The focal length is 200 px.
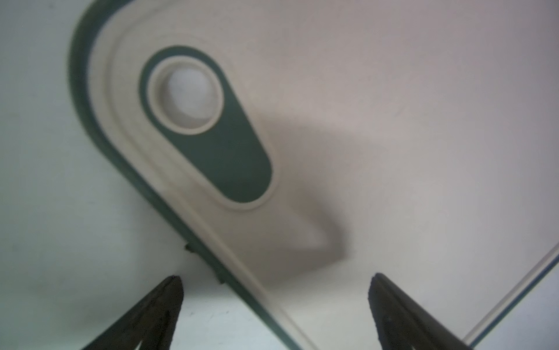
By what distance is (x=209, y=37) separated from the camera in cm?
7.8

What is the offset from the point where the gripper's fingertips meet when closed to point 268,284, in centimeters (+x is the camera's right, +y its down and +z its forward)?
(-0.5, 0.7, 1.3)

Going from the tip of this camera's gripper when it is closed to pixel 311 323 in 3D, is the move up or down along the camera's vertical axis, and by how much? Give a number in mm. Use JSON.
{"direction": "down", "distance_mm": 36}

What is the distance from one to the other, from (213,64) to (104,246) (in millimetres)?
91

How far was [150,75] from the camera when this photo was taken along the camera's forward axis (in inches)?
2.96

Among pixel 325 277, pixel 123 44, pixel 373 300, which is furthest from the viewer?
pixel 325 277

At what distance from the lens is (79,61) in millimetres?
69

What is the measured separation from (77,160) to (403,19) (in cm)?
16.0

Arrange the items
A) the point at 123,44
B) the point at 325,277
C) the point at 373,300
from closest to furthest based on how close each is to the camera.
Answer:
the point at 123,44 → the point at 373,300 → the point at 325,277

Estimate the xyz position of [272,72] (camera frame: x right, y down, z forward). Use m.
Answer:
(-0.002, -0.041, 0.086)

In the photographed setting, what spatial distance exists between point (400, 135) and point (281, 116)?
0.223 feet

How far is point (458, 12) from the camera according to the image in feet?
0.339

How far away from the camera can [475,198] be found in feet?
0.425

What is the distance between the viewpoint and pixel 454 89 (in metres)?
0.110

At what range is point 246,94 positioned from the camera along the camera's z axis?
0.086 meters

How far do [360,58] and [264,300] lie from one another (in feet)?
0.421

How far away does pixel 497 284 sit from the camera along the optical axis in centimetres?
15.5

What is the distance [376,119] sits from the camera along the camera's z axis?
10.3 cm

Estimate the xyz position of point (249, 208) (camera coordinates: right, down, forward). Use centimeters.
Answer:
(-1.4, 1.7, 9.8)

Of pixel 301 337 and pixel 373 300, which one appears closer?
pixel 373 300

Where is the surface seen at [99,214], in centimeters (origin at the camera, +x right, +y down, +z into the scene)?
(-7.9, 1.7, 8.7)

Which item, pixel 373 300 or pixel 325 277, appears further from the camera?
pixel 325 277

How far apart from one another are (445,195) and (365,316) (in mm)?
89

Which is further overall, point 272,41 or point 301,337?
point 301,337

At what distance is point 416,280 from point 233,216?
0.130m

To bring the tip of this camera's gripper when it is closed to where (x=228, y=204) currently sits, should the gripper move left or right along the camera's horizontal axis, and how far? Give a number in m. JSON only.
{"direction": "left", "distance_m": 0.024}

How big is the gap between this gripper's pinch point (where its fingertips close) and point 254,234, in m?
0.025
